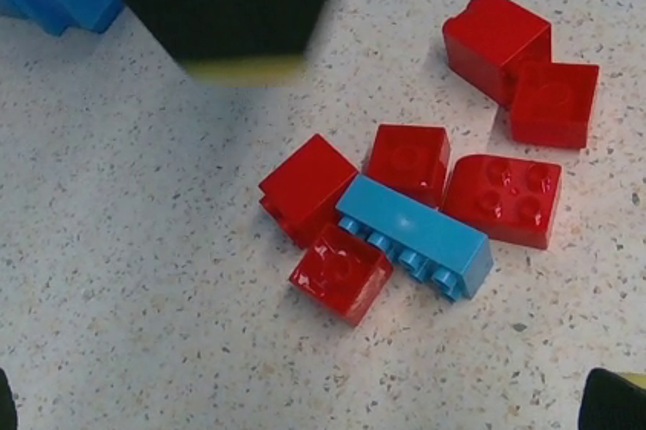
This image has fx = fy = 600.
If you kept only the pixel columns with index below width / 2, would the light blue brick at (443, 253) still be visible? no
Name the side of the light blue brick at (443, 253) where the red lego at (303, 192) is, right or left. left
